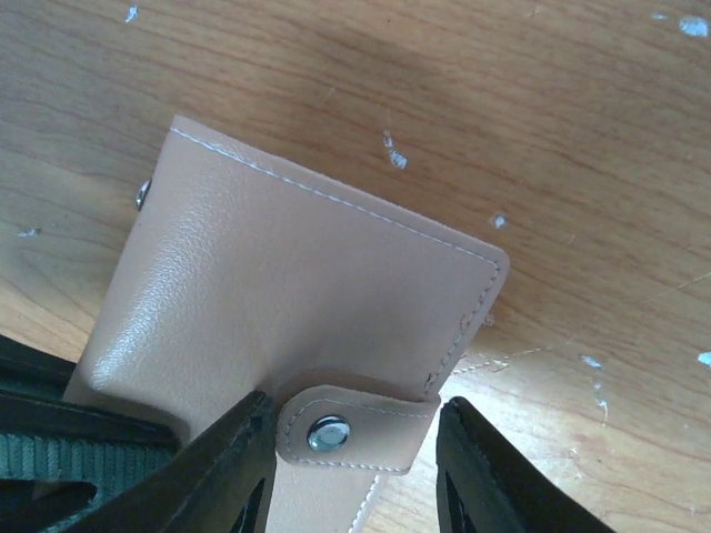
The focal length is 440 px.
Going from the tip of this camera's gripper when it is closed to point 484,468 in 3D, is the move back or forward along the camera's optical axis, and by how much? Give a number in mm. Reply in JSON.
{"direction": "back", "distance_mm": 33}

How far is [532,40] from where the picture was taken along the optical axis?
10.5 cm

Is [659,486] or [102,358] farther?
[659,486]

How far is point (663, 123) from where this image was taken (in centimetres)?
10.2

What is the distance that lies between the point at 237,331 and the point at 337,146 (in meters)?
0.062

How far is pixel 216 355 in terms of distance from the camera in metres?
0.085

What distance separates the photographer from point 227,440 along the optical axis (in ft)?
0.233

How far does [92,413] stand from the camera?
8.3 cm

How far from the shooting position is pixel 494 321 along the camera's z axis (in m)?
0.120

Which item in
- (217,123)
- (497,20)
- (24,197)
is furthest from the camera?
(24,197)

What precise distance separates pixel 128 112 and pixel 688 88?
0.152m

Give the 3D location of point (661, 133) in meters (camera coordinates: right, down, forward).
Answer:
(0.073, -0.031, 0.103)

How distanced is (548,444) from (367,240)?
3.43 inches

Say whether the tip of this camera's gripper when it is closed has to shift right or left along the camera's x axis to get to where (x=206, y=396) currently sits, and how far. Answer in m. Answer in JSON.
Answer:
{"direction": "left", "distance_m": 0.031}

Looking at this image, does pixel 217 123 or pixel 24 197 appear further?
pixel 24 197

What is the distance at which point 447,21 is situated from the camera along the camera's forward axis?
0.109m

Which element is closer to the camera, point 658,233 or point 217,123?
point 658,233

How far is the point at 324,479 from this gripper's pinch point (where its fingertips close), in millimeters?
20

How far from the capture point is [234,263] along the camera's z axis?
3.19 inches

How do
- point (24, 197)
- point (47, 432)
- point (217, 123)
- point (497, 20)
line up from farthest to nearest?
point (24, 197) → point (217, 123) → point (497, 20) → point (47, 432)

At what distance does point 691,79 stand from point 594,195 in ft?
0.106

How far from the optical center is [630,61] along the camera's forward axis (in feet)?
0.333

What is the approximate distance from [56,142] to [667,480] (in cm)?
21.1

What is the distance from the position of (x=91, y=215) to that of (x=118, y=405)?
0.277ft

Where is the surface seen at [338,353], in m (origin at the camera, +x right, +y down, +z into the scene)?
(-0.003, 0.018, 0.088)

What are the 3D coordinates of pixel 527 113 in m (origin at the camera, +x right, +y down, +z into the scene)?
(0.043, -0.038, 0.109)

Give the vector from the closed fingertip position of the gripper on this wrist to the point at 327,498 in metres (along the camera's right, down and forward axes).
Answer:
(-0.008, 0.023, 0.007)
